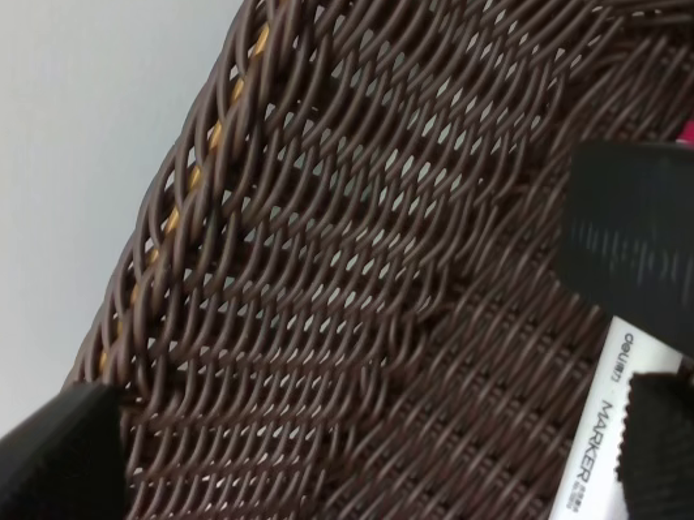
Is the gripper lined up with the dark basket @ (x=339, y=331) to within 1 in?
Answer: No.
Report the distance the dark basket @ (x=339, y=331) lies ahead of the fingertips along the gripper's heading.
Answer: Looks like 3.9 in.
